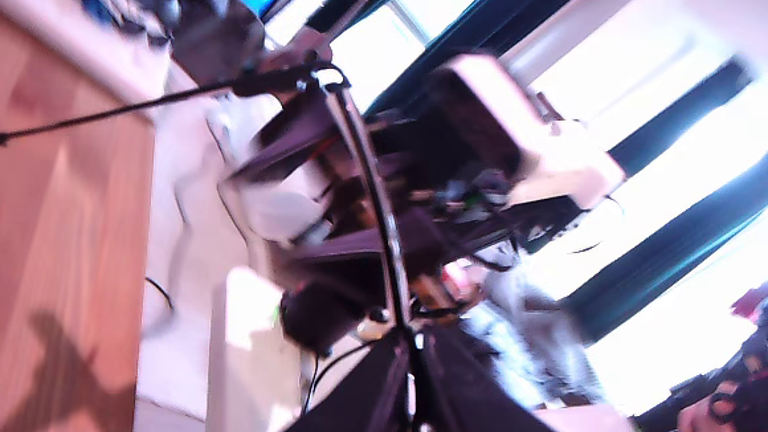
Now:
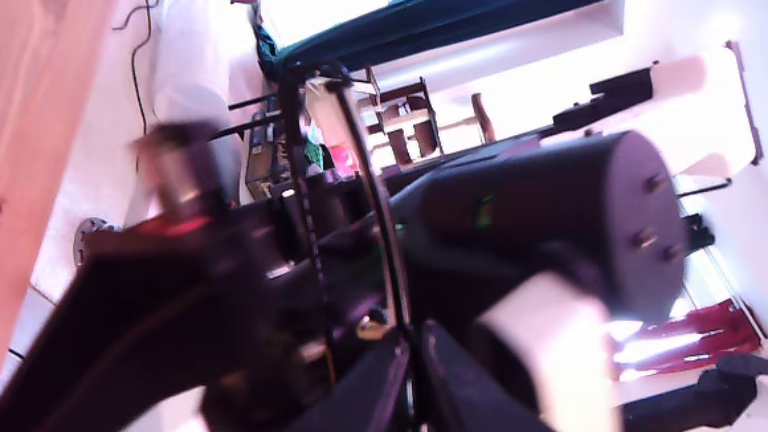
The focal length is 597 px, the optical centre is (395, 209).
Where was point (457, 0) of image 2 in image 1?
[485, 17]
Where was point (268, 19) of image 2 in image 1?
hidden
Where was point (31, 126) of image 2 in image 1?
[103, 283]
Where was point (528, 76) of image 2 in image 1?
[583, 55]
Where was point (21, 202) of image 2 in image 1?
[111, 344]
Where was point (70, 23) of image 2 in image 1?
[115, 191]
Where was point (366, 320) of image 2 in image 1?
moved
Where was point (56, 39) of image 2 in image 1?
[106, 208]
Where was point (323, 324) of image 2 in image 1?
moved
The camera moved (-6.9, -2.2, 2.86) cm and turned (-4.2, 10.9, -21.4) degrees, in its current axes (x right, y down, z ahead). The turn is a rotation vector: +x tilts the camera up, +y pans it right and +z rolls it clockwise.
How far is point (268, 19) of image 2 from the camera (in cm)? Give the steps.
In image 1: hidden, so can't triangulate
Depth by eye ≈ 391.8 cm
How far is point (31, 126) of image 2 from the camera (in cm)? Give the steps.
In image 1: (103, 283)
Lens distortion: small
Corrected for the turn = (103, 283) rotated by (4.2, -10.9, 21.4) degrees = (-52, 98)
Disparity in x = -52 - 31 = -83 px
Pixels from centre = -52 - 395 = -447 px
Depth = (focal length · move right - pixels from centre · move ahead) / disparity = (597 · (-6.9) - (-447) · 2.86) / (-83) = (-4119.3 - (-1278.42)) / (-83) = -2840.88 / (-83) = 34.2 cm
